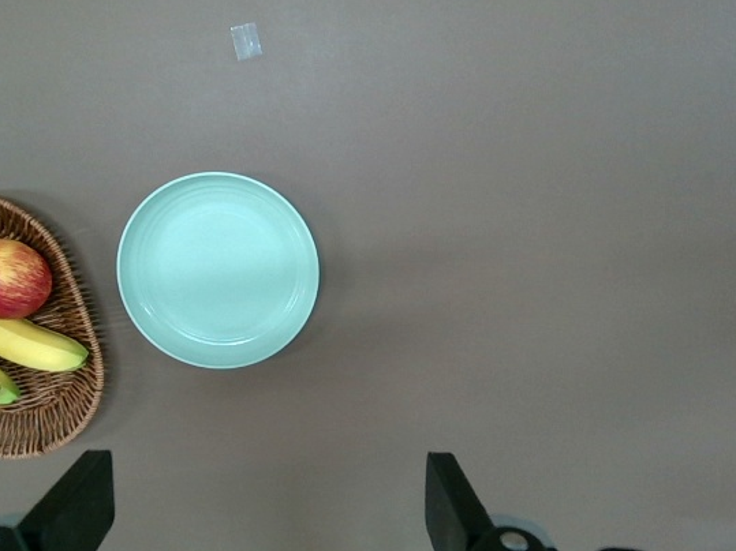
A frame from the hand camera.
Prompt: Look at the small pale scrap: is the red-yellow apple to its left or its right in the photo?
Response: left

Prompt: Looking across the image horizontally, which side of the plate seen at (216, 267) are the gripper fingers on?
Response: right

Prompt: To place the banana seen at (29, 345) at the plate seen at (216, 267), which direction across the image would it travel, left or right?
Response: right

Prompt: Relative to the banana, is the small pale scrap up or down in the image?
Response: up

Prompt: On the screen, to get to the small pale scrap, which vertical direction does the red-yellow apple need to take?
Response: up

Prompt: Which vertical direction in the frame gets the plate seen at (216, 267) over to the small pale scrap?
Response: up

